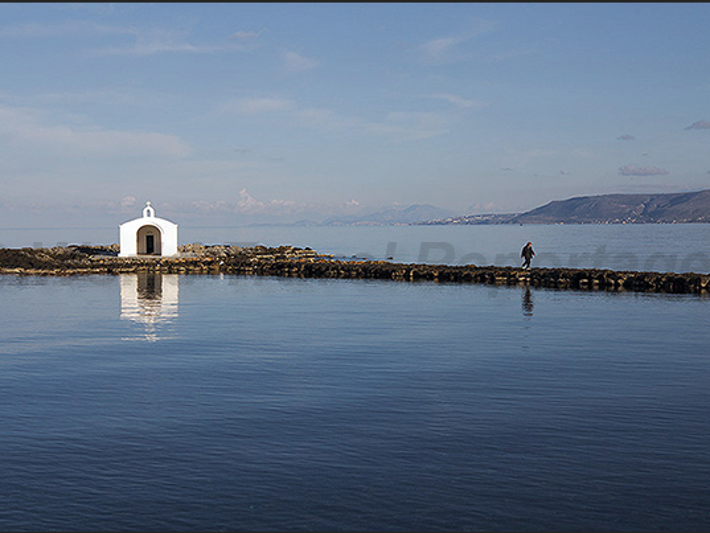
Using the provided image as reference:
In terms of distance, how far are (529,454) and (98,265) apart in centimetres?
5695

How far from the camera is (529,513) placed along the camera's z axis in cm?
1112

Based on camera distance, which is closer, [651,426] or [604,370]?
[651,426]

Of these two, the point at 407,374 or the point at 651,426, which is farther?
the point at 407,374

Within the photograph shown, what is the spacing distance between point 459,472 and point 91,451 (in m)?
6.77

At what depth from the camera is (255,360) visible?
22.9 m

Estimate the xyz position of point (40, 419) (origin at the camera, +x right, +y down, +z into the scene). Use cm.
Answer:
(-678, 331, 1581)

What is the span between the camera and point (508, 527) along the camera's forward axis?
35.1 feet

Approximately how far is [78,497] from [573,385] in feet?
41.4

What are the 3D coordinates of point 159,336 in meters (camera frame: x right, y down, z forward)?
(-7.39, 2.65, 27.76)

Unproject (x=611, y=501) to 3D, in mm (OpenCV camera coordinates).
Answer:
(3992, 3664, 11566)

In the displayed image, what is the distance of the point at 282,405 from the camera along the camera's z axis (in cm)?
1719

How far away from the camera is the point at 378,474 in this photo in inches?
500

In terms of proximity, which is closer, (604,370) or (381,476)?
(381,476)

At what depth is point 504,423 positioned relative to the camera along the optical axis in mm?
15615

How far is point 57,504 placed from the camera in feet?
37.1

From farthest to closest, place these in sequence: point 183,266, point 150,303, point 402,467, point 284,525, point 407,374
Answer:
point 183,266, point 150,303, point 407,374, point 402,467, point 284,525

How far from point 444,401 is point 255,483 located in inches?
256

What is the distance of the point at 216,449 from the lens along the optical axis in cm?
1395

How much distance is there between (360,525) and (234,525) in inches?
71.9

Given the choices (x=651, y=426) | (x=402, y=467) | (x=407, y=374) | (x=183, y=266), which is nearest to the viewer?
(x=402, y=467)

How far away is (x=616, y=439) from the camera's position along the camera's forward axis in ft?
47.8

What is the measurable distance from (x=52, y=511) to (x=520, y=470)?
7661mm
